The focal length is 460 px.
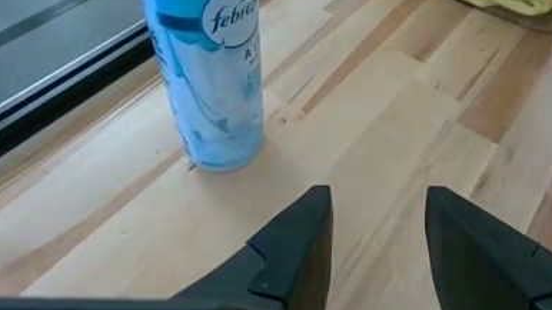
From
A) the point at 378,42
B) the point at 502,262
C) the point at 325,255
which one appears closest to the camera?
the point at 502,262

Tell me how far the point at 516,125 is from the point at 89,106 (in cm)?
33.3

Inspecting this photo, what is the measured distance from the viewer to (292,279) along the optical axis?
0.213 ft

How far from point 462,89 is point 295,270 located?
35.1 centimetres

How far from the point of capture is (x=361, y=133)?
1.141 feet

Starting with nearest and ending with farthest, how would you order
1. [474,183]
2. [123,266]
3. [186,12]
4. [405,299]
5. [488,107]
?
[186,12] < [405,299] < [123,266] < [474,183] < [488,107]

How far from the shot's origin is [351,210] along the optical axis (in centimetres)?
30.9

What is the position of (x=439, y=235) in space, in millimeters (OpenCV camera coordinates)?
(33, 16, 90)

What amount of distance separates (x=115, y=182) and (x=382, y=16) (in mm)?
279

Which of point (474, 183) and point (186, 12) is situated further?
point (474, 183)

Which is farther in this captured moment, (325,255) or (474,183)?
(474,183)

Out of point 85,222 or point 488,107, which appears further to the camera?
point 488,107

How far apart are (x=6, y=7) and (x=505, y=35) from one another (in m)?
1.96

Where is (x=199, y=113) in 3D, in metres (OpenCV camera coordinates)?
(-0.044, -0.025, 0.281)

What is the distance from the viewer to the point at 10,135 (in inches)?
13.78

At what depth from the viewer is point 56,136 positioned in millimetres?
354

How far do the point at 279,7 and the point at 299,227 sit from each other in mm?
391

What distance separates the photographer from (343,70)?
389 mm

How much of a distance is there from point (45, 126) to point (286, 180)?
0.18 metres

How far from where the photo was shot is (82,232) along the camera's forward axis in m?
0.31

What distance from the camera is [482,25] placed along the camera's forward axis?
42.5 cm

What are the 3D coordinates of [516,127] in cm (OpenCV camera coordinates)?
(19.3, -2.1, 34.7)

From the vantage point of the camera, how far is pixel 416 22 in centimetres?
42.7
